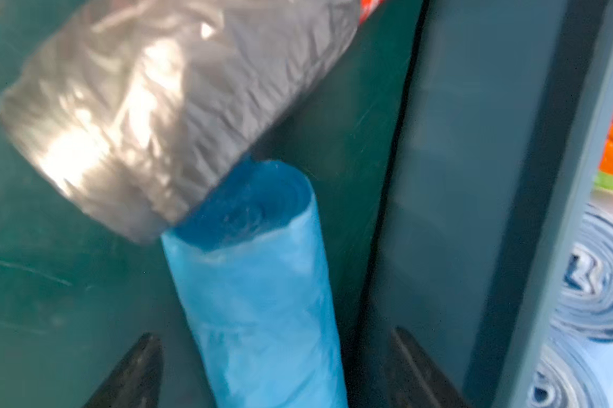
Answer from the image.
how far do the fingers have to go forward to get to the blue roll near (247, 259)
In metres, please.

0.005 m

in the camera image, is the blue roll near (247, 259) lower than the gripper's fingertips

no

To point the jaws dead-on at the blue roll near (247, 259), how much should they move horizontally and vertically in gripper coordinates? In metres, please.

0.007 m to the left / 0.029 m up

